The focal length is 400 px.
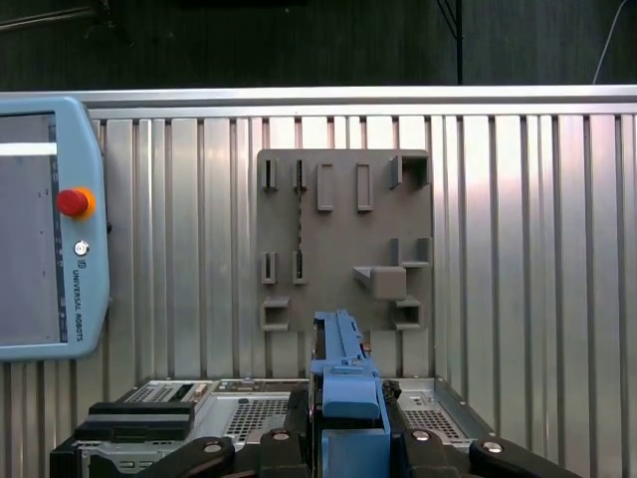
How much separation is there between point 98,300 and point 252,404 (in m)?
0.207

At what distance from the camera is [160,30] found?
4.288 feet

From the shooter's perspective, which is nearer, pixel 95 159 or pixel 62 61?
pixel 95 159

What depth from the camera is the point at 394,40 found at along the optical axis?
1.309 m

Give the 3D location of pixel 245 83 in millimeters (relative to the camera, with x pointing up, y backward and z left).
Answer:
(537, -1309, 239)

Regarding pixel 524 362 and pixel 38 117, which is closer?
pixel 38 117

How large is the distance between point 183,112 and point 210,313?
0.245 m

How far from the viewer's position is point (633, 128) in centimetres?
48.4

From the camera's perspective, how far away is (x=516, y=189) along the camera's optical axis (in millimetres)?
482

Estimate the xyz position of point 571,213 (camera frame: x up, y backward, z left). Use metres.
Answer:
(0.038, -0.482, -0.314)

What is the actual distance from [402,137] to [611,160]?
26.2 centimetres

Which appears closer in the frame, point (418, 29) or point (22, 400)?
point (22, 400)

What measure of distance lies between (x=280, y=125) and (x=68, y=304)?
1.035ft

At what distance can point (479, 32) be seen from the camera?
1.314 meters

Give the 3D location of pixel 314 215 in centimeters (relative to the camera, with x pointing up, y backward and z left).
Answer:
(3.4, -46.8, 0.4)

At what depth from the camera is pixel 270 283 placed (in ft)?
1.474

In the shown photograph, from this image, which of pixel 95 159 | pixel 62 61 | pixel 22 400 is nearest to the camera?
pixel 95 159

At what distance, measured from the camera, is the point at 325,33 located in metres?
1.309

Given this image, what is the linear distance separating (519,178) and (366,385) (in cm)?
43.7

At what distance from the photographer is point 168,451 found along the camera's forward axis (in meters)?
0.304

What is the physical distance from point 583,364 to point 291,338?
14.23 inches

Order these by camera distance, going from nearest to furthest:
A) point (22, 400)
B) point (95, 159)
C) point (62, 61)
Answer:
1. point (95, 159)
2. point (22, 400)
3. point (62, 61)

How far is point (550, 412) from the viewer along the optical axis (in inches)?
18.87
